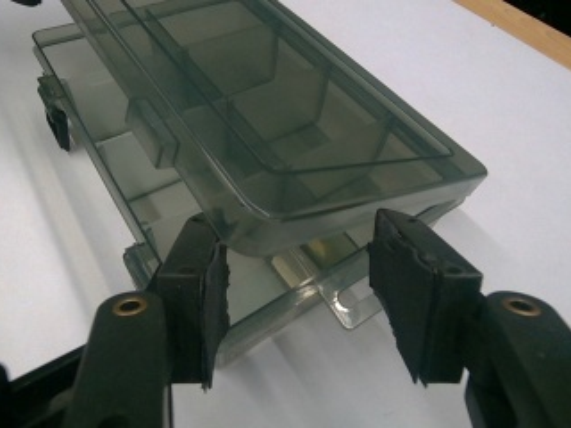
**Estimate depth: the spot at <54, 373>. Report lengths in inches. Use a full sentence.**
The camera is separated from the spot at <54, 373> by 2.4 inches.

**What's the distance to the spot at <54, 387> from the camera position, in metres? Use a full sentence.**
The spot at <54, 387> has a depth from the camera of 0.062 metres.

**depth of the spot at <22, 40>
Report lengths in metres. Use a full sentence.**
The camera is separated from the spot at <22, 40> by 0.261 metres.

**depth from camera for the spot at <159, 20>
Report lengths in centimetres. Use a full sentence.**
The distance from the camera to the spot at <159, 20> is 21.6 centimetres.

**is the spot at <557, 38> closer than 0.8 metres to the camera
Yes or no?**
Yes

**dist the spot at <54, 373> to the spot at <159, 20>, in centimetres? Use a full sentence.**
Going straight from the spot at <54, 373> to the spot at <159, 20> covers 20.8 centimetres.

